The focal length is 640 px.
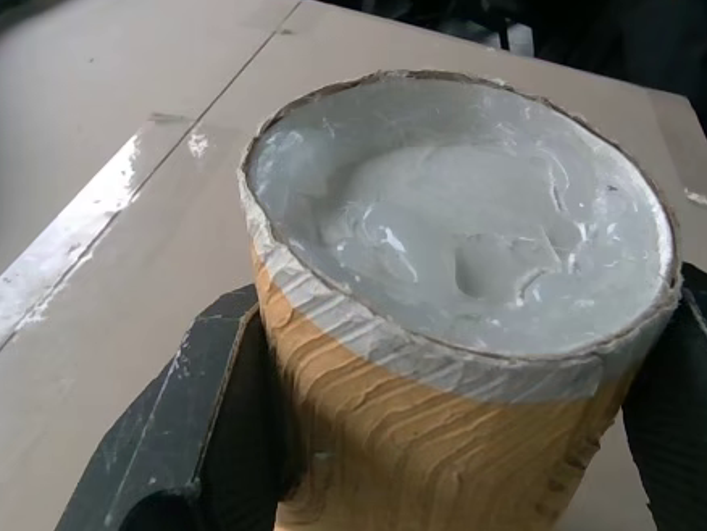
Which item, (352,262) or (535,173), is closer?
(352,262)

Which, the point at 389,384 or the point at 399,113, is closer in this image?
the point at 389,384

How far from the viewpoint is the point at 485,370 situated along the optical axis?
62mm

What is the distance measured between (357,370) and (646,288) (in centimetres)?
3.4

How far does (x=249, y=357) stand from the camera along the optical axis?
78mm

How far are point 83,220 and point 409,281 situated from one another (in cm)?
29.3

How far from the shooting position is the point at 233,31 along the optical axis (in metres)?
0.525

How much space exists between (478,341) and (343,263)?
16 millimetres

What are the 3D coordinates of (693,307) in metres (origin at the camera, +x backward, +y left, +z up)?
(-0.075, -0.041, -0.005)

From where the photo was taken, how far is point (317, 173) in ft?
0.267

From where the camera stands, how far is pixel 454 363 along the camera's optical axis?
0.203 ft

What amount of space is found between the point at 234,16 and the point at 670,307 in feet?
1.785

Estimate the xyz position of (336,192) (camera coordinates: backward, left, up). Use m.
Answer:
(-0.080, 0.002, 0.009)

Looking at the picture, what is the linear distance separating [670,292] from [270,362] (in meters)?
0.048

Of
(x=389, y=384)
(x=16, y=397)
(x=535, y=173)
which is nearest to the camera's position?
(x=389, y=384)

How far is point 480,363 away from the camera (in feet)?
0.202

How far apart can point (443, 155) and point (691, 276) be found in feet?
0.122

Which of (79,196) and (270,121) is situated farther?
(79,196)

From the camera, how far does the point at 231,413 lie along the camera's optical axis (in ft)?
0.224

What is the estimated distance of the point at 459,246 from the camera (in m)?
0.077

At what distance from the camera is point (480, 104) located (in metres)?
0.098

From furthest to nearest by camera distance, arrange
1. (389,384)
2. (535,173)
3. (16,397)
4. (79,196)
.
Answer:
(79,196) > (16,397) > (535,173) > (389,384)

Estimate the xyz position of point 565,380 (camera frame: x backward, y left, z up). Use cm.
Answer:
(-6.5, -2.2, -1.2)
